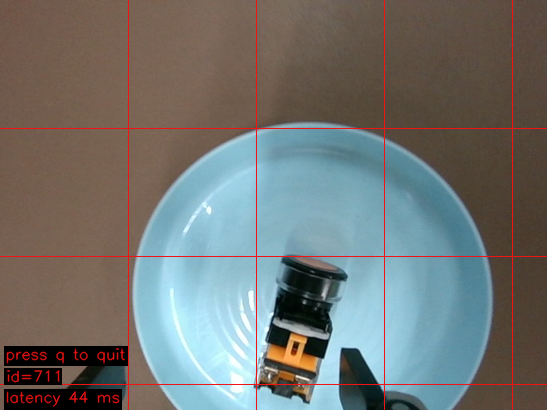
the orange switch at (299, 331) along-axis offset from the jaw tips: 0.9cm.
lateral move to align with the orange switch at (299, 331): 3.1cm right.
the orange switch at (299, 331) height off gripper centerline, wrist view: 1.4cm up.
